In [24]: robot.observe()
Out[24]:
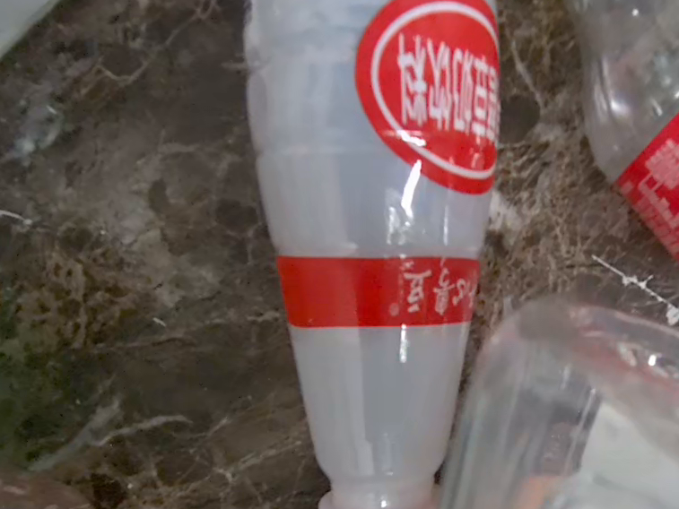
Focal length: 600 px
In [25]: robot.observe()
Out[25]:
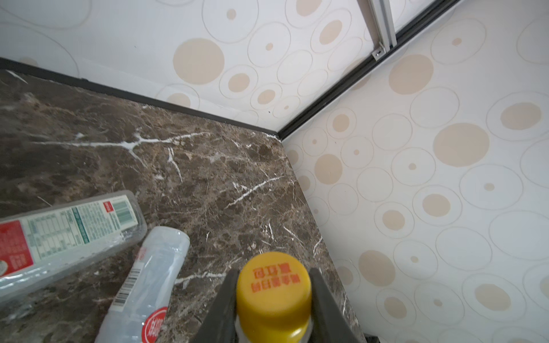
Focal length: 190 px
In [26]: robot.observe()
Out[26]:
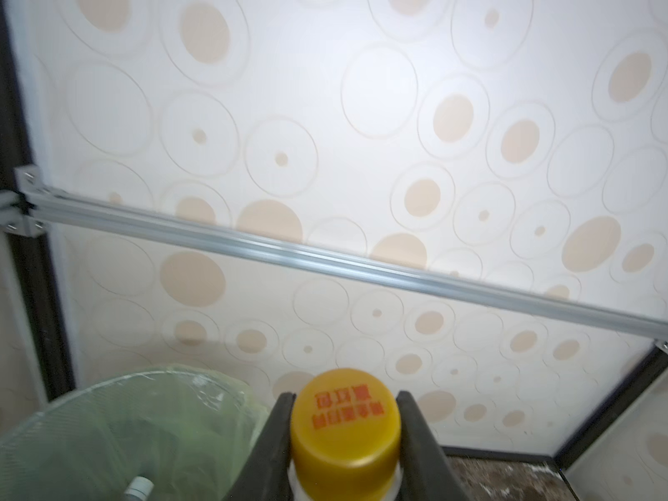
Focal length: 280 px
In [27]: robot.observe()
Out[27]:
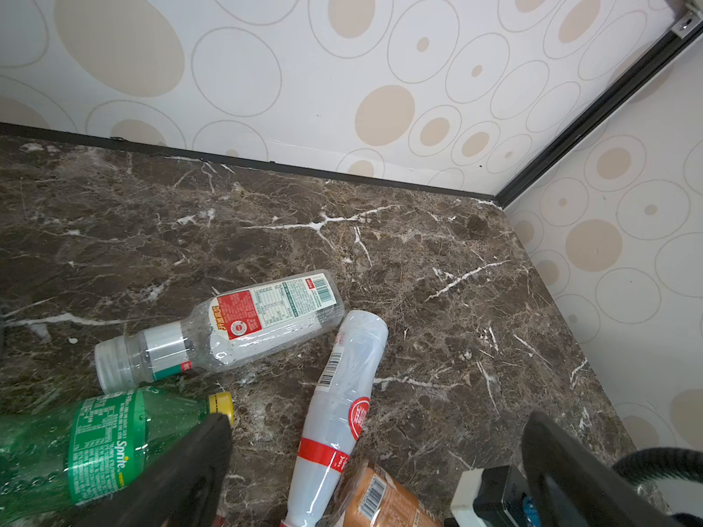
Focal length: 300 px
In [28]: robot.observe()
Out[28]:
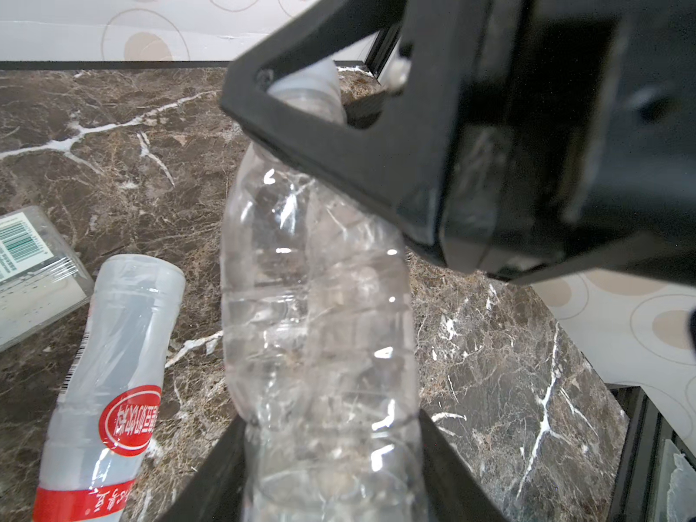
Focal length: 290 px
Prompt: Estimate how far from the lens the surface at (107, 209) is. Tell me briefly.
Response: The camera depth at the surface at (107, 209) is 252 millimeters.

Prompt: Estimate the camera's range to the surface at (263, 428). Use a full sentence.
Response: As far as I can tell, the surface at (263, 428) is 71 millimeters from the camera.

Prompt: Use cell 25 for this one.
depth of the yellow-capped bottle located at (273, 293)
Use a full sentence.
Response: The distance from the camera to the yellow-capped bottle located at (273, 293) comes out to 71 millimeters.

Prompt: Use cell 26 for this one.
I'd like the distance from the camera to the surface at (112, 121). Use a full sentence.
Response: In camera coordinates, the surface at (112, 121) has a depth of 377 millimeters.

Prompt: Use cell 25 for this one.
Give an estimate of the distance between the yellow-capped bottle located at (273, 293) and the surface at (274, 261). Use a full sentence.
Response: The estimated distance from the surface at (274, 261) to the yellow-capped bottle located at (273, 293) is 12 millimeters.

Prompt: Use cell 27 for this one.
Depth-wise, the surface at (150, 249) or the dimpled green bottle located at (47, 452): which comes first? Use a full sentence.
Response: Of the surface at (150, 249) and the dimpled green bottle located at (47, 452), nearest the camera position is the dimpled green bottle located at (47, 452).

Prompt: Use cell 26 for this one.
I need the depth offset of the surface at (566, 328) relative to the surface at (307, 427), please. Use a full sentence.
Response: The distance from the camera to the surface at (566, 328) exceeds that to the surface at (307, 427) by 509 millimeters.

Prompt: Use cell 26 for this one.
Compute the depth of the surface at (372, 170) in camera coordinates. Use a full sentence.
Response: The surface at (372, 170) has a depth from the camera of 418 millimeters.

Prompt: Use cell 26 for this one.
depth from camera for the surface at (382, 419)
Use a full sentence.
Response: The photo places the surface at (382, 419) at a depth of 74 millimeters.

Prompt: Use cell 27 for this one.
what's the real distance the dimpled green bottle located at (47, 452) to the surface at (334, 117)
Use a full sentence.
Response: From the dimpled green bottle located at (47, 452) to the surface at (334, 117) it is 451 millimeters.

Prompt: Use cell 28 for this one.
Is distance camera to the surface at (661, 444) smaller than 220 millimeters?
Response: no

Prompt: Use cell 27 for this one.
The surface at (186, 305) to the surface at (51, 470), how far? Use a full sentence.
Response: The 3D distance between the surface at (186, 305) and the surface at (51, 470) comes to 149 millimeters.

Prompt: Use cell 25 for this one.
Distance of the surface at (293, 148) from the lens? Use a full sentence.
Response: The surface at (293, 148) lies at roughly 788 millimeters from the camera.

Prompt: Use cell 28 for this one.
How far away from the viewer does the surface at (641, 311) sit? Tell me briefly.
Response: The depth of the surface at (641, 311) is 473 millimeters.

